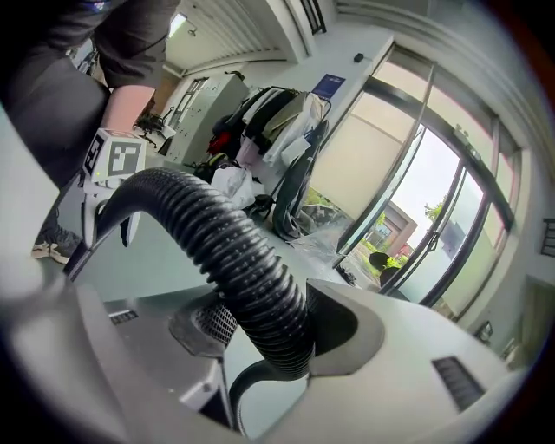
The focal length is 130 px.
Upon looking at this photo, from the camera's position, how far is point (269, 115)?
1.08 meters

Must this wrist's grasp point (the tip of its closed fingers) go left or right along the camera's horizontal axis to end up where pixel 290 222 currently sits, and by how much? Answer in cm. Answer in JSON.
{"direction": "right", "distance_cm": 15.7}

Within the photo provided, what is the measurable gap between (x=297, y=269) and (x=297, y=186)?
728mm

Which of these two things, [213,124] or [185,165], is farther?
[213,124]

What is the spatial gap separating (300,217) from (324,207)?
1.230 feet

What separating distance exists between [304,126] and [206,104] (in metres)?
1.71

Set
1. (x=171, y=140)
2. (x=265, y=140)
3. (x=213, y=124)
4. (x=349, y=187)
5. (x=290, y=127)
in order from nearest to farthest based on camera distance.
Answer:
(x=290, y=127)
(x=265, y=140)
(x=349, y=187)
(x=213, y=124)
(x=171, y=140)

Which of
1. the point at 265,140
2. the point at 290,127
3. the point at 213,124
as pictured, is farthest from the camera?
the point at 213,124

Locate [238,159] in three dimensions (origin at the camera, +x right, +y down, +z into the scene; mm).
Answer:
(-404, -655, 1383)

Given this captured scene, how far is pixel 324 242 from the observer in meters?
1.27

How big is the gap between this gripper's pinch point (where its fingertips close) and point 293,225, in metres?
1.25

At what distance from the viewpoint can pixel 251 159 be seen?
1566 mm

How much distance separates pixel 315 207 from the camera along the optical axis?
6.097 ft

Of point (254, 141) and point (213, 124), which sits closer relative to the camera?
point (254, 141)

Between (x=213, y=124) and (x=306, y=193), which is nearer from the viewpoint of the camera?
(x=306, y=193)

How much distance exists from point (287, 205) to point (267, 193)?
0.36 meters

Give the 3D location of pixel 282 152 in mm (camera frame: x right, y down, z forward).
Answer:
(67, -594, 1108)

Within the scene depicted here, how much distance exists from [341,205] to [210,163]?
5.299ft

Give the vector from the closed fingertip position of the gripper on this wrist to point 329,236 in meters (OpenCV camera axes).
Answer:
(0.548, 0.127, 1.116)

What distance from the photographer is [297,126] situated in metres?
1.05

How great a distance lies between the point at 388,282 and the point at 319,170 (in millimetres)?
1746

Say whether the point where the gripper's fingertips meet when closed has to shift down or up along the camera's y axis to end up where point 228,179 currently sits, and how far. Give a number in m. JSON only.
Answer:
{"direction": "up", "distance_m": 0.397}

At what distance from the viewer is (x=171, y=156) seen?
195.6 centimetres

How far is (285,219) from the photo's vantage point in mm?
1270

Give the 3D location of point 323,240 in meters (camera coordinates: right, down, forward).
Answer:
(0.492, 0.231, 1.283)

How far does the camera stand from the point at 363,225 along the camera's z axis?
139.6cm

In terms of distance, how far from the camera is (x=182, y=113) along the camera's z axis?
3.28 metres
